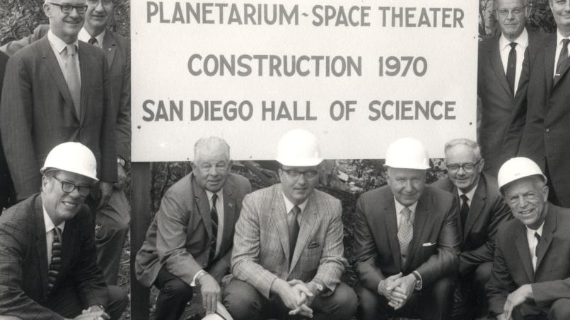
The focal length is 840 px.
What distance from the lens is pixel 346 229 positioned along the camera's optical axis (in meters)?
6.94

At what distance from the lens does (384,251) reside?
512cm

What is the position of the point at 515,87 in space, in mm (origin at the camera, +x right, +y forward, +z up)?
(1529, 5593, 483)

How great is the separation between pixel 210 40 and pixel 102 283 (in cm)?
168

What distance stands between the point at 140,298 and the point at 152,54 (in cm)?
157

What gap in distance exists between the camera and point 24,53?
4.95 m

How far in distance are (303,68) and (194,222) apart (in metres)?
1.26

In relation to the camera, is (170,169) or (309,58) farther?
(170,169)

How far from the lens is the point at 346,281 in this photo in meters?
6.92

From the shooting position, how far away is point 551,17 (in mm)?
6566

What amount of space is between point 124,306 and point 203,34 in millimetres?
1759

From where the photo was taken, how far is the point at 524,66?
550cm

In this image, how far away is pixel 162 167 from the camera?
301 inches

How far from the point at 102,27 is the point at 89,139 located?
43.2 inches

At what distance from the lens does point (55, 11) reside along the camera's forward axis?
504 centimetres

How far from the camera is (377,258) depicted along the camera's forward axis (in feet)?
17.0

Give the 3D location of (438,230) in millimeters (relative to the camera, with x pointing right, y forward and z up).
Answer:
(925, 5095, -427)

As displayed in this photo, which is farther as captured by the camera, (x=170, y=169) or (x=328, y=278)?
(x=170, y=169)

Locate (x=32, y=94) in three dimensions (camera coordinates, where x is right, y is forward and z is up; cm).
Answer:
(-149, 494, 39)

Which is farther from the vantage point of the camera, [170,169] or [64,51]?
[170,169]

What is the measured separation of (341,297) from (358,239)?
43cm
